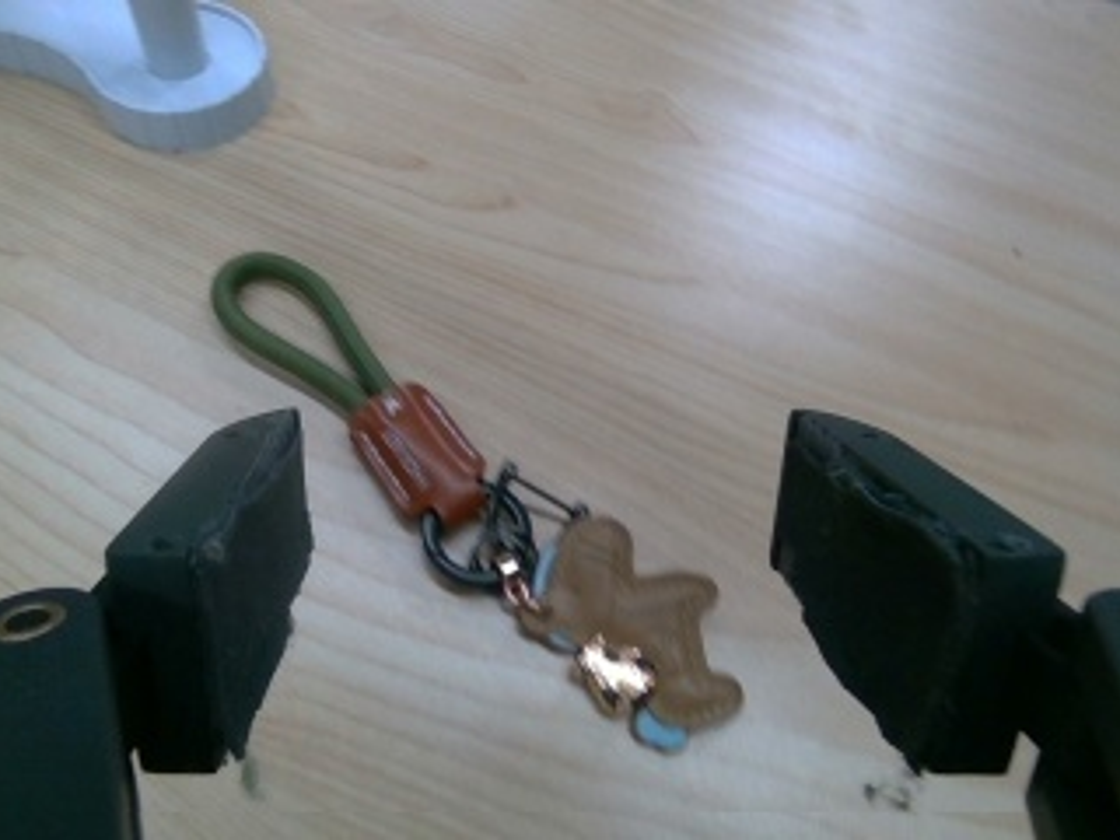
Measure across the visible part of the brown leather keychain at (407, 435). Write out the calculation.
Real size ≈ 17.9 cm
Edges: (218, 274), (733, 711)
Size in the image = sqrt((733 - 218)^2 + (711 - 274)^2) = 675 px
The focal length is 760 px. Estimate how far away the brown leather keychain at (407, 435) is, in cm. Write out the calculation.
Depth = focal length * real size / size in the image = 760 * 17.9 / 675 = 20.2 cm
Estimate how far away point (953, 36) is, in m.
0.315
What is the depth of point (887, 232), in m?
0.260
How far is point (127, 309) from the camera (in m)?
0.219
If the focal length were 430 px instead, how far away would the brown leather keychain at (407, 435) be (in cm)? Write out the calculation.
Depth = focal length * real size / size in the image = 430 * 17.9 / 675 = 11.4 cm
